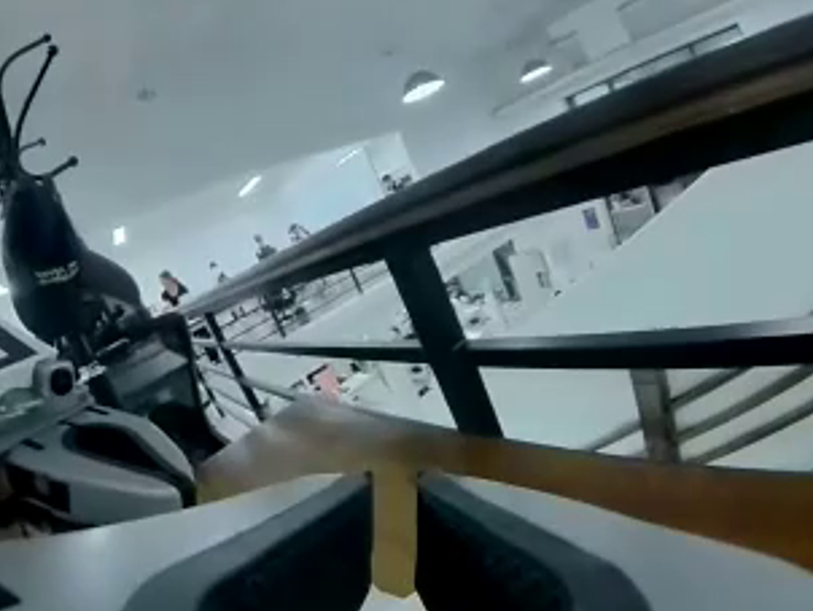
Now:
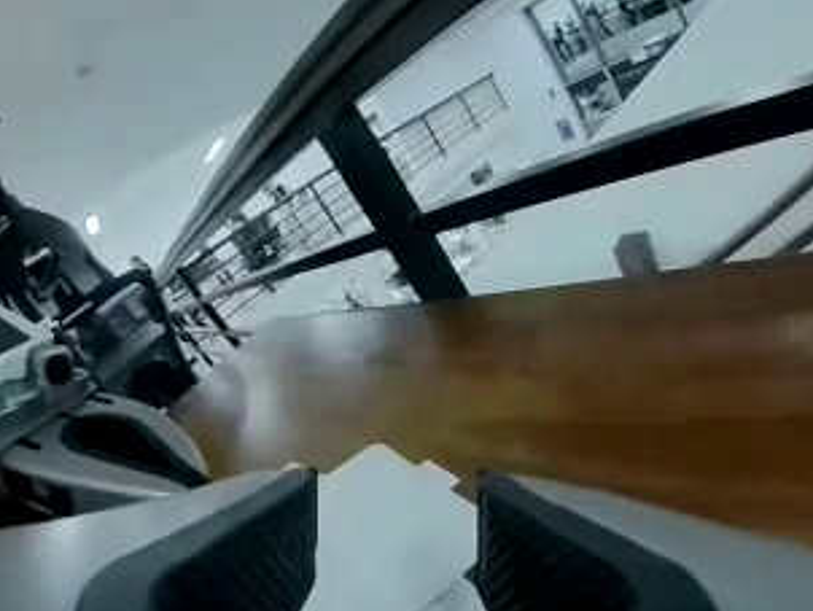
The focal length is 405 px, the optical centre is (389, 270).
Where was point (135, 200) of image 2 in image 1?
[169, 220]
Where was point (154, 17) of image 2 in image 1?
[221, 56]
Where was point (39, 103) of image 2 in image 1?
[96, 115]
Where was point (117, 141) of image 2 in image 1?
[163, 165]
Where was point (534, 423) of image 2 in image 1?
hidden
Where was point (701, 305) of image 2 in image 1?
[688, 497]
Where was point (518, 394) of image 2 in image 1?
hidden
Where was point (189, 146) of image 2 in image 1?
[232, 179]
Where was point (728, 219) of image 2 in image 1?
hidden
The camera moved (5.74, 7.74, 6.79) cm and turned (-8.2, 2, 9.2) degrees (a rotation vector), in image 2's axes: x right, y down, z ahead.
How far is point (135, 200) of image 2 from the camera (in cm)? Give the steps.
Same point in image 1: (169, 220)
Lens distortion: too large to triangulate
Estimated depth: about 426.7 cm
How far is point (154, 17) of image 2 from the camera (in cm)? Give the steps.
Same point in image 1: (221, 56)
Lens distortion: too large to triangulate
Estimated depth: about 317.2 cm
